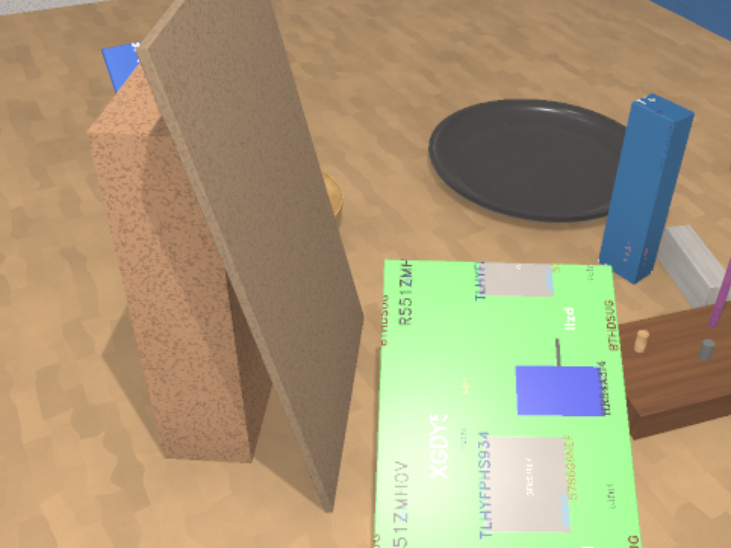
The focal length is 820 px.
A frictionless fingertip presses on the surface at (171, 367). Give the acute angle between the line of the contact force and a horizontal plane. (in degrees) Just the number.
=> 0
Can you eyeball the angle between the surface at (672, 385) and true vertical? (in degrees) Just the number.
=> 90
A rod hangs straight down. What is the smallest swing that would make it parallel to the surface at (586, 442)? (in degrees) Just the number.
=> 65
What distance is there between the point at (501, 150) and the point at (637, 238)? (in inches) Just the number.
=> 7
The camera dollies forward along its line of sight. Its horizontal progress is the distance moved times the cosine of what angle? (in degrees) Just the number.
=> 39
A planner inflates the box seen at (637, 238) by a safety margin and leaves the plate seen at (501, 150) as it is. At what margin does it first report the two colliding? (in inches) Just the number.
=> 1
